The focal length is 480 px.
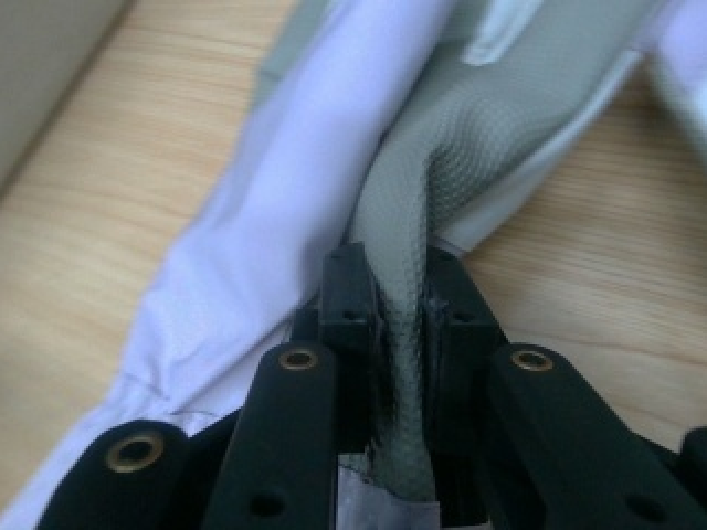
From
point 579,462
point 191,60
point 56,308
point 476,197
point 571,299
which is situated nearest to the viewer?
point 579,462

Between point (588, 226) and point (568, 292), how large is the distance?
0.066 ft

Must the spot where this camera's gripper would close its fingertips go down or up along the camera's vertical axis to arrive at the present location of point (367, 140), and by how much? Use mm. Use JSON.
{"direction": "up", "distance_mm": 31}

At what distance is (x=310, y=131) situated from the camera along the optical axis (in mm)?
89

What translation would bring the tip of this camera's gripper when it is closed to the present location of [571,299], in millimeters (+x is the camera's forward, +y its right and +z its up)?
(11, 50, 0)

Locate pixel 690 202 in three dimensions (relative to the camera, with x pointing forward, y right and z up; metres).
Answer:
(0.126, 0.087, 0.016)

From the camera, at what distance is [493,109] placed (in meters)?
0.088

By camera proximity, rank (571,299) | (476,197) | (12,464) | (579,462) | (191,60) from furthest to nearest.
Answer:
1. (191,60)
2. (12,464)
3. (571,299)
4. (476,197)
5. (579,462)

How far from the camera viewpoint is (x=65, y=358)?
160 mm

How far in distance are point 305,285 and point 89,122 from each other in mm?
183

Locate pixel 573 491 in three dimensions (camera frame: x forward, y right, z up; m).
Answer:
(0.047, 0.022, -0.022)

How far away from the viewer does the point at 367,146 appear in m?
0.088

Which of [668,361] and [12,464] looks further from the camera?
[12,464]

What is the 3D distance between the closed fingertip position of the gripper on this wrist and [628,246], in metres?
0.068

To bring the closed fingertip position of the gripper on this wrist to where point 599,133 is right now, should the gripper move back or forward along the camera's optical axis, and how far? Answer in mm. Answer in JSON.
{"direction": "forward", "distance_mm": 29}

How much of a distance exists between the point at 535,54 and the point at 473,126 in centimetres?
2.8

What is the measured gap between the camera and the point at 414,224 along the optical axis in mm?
82

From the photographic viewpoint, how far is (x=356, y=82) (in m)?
0.086

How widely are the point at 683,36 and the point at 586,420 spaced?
0.079 m

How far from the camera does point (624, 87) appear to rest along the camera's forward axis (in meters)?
0.146

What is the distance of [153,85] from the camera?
0.215 m

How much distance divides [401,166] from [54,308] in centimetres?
15.1

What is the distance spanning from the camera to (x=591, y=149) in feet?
0.460

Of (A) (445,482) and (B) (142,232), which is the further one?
(B) (142,232)

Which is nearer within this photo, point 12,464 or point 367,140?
point 367,140

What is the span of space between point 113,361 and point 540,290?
13.3cm

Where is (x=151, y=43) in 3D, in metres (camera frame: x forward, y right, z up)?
(0.231, -0.099, 0.109)
